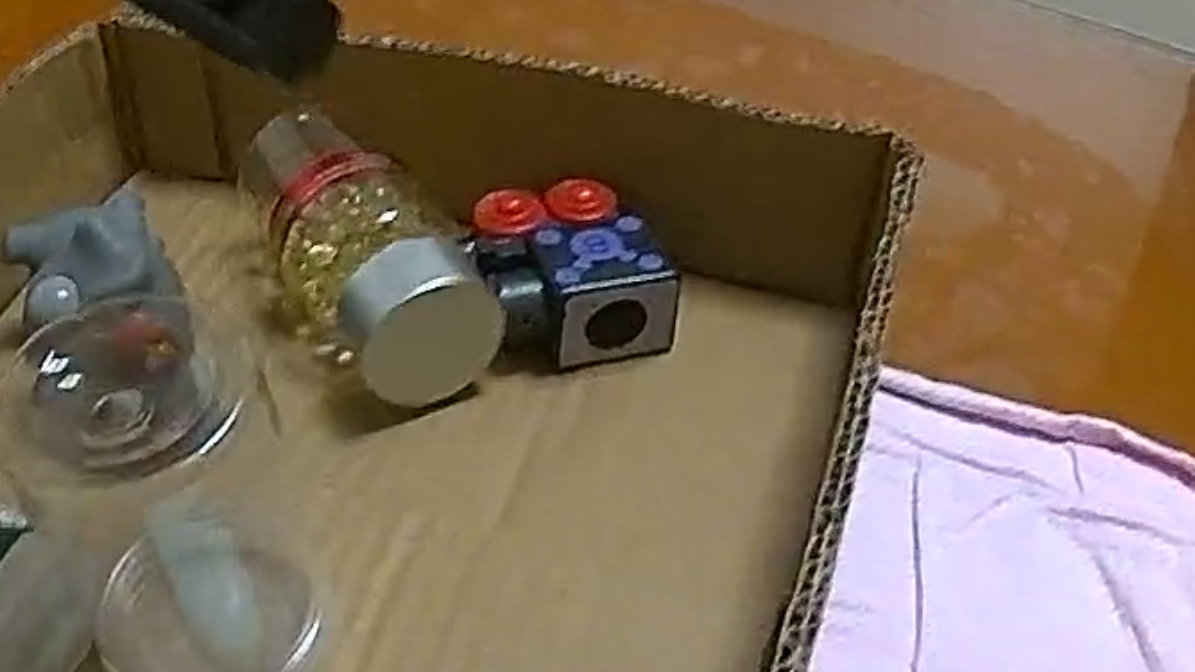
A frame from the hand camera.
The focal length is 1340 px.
[request] narrower than 2.9 centimeters, the small jar at <378, 275>? Yes or no?
[reply] No
[request] Tell me the distance between the cardboard box at <588, 565> and the small jar at <378, 275>. (in centimeters) Leave out the unit.
[reply] 8.8
[request] From the camera, how far is the cardboard box at <588, 565> (centimeters)? Leave out the unit.
[reply] 31.3
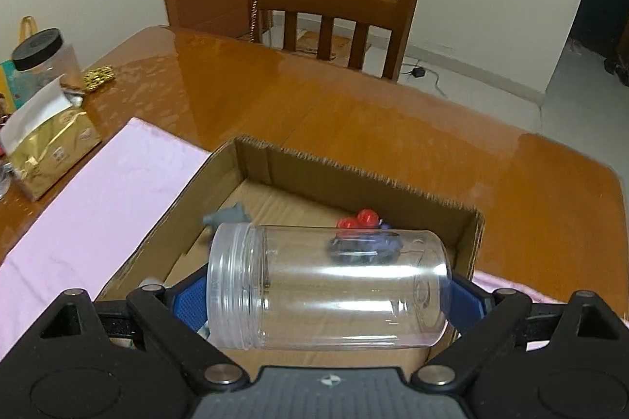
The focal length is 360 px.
[request] Tell me the distance between the cardboard box at <282, 186> and the small jar at <282, 287>. (in centimeters) Leave out the unit.
[reply] 26.8
[request] From the camera, how far is the small jar at <282, 287> (centimeters)? Leave out the unit.
[reply] 11.0
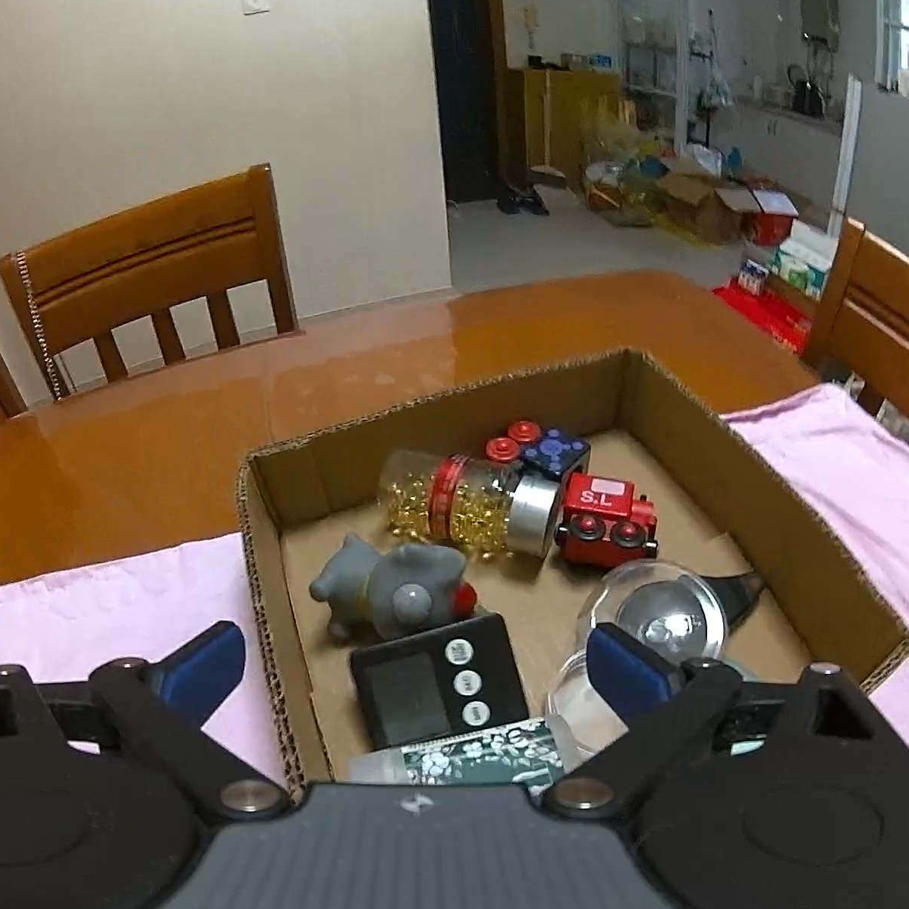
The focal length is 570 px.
[request] Tell me the distance between the grey toy animal at <412, 589> and the cardboard box at <728, 517>. (in centimeters) Leave out the unit.
[reply] 18.5
[request] From the camera, how far is the pink cloth at <829, 448> (centimeters)? Leave out the unit.
[reply] 34.5
